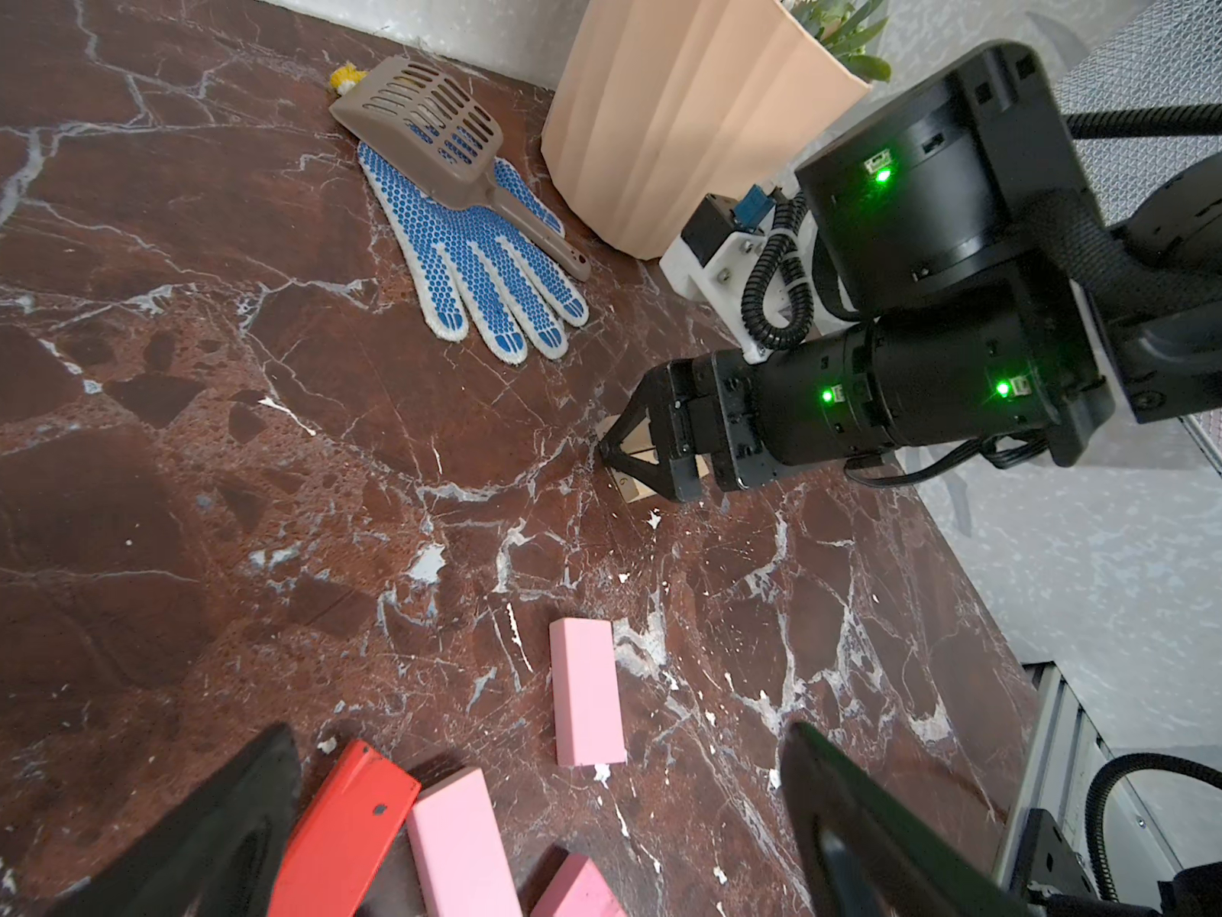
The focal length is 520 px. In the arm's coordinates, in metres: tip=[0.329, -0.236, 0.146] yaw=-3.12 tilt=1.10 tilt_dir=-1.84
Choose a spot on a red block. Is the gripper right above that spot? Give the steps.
Red block: pixel (357, 813)
Where the gripper would land: (365, 778)
Gap right in the image: about -0.001 m
Gap up in the image: about -0.010 m
Image right, in the arm's axes = (cos(yaw), sin(yaw)) = (cos(-3.12), sin(-3.12)) = (-1.000, -0.022)
Image up, in the arm's axes = (-sin(yaw), cos(yaw)) = (0.022, -1.000)
Move = gap right * image right + gap up * image up = -0.001 * (-1.000, -0.022) + (-0.010) * (0.022, -1.000) = (0.001, 0.010) m
Target = tip + move = (0.329, -0.236) + (0.001, 0.010) = (0.330, -0.226) m
Length of the move = sqrt(0.001^2 + 0.010^2) = 0.010 m
Lined up (within 0.02 m)? 0.010 < 0.02, so yes
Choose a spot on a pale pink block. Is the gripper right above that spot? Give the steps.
Pale pink block: pixel (459, 851)
Where the gripper would land: (365, 778)
Gap right in the image: about 0.038 m
Gap up in the image: about -0.022 m
Image right, in the arm's axes = (cos(yaw), sin(yaw)) = (cos(-3.12), sin(-3.12)) = (-1.000, -0.022)
Image up, in the arm's axes = (-sin(yaw), cos(yaw)) = (0.022, -1.000)
Move = gap right * image right + gap up * image up = 0.038 * (-1.000, -0.022) + (-0.022) * (0.022, -1.000) = (-0.038, 0.021) m
Target = tip + move = (0.329, -0.236) + (-0.038, 0.021) = (0.291, -0.215) m
Length of the move = sqrt((-0.038)^2 + 0.021^2) = 0.043 m
Lined up (within 0.02 m)? 0.043 >= 0.02, so no
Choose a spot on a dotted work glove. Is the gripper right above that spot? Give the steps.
Dotted work glove: pixel (474, 262)
Where the gripper would land: (365, 778)
Gap right in the image: about 0.023 m
Gap up in the image: about 0.269 m
Image right, in the arm's axes = (cos(yaw), sin(yaw)) = (cos(-3.12), sin(-3.12)) = (-1.000, -0.022)
Image up, in the arm's axes = (-sin(yaw), cos(yaw)) = (0.022, -1.000)
Move = gap right * image right + gap up * image up = 0.023 * (-1.000, -0.022) + 0.269 * (0.022, -1.000) = (-0.017, -0.270) m
Target = tip + move = (0.329, -0.236) + (-0.017, -0.270) = (0.312, -0.506) m
Length of the move = sqrt((-0.017)^2 + (-0.270)^2) = 0.271 m
Lined up (within 0.02 m)? 0.271 >= 0.02, so no
